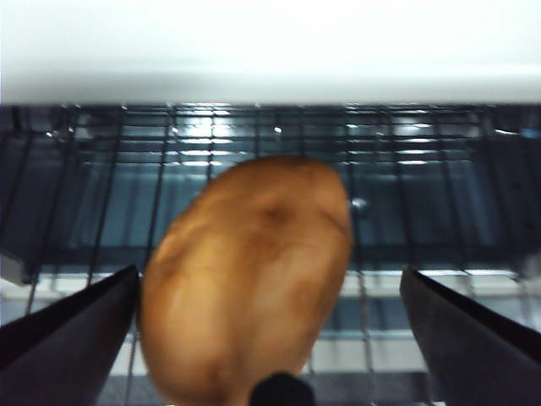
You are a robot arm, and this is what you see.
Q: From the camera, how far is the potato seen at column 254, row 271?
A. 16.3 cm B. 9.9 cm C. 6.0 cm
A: B. 9.9 cm
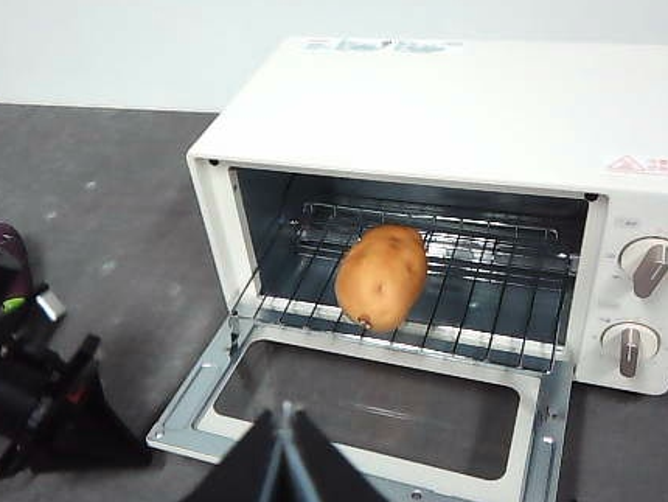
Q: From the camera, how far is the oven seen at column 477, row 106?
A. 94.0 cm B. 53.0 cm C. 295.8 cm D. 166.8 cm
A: B. 53.0 cm
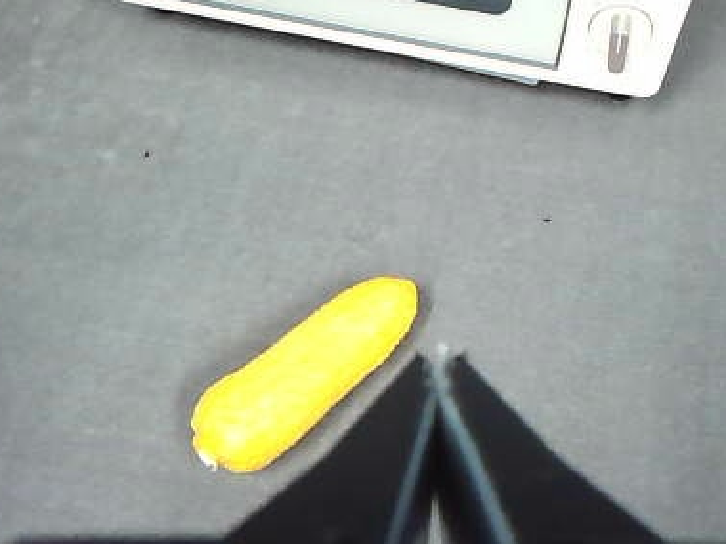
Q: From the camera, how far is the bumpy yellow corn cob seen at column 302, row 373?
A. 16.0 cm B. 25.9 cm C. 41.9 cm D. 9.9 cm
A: C. 41.9 cm
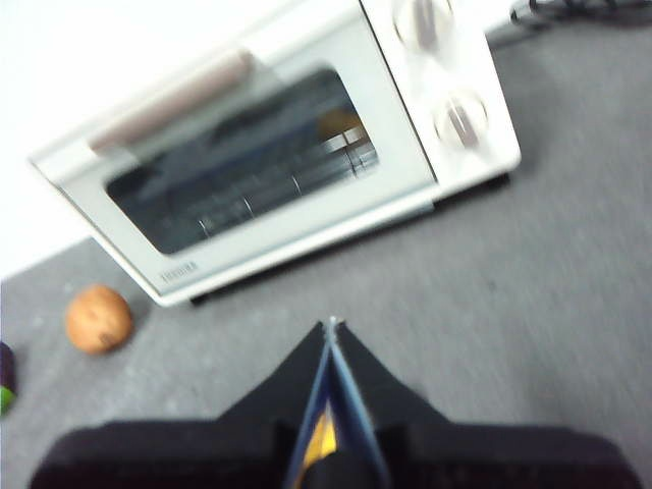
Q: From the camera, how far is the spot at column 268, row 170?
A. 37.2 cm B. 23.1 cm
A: A. 37.2 cm
